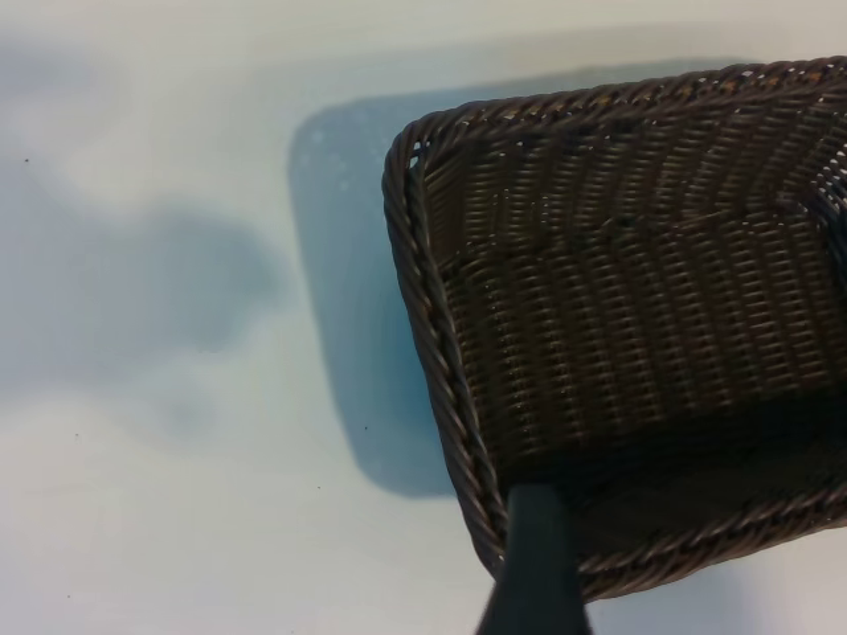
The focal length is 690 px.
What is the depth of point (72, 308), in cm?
31.3
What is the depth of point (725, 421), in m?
0.355
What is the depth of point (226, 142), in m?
0.351
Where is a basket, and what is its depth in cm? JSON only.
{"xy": [622, 267], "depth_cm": 36.4}
